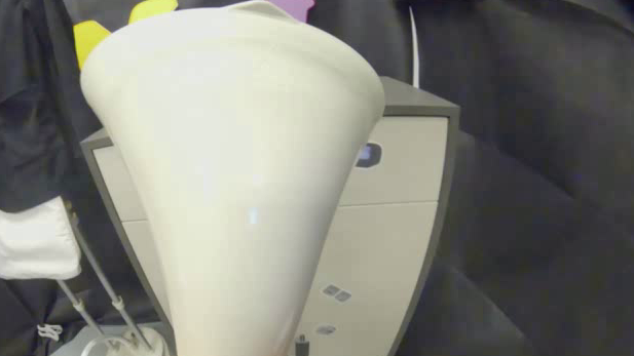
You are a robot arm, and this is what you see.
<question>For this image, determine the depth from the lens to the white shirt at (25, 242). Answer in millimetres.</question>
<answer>400</answer>
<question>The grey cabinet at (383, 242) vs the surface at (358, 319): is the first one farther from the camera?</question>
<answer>nope</answer>
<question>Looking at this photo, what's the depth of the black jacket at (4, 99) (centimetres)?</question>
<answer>32.9</answer>
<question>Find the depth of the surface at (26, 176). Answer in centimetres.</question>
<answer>37.8</answer>
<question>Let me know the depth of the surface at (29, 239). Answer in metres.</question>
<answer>0.402</answer>
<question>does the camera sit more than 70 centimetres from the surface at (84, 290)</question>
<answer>yep</answer>
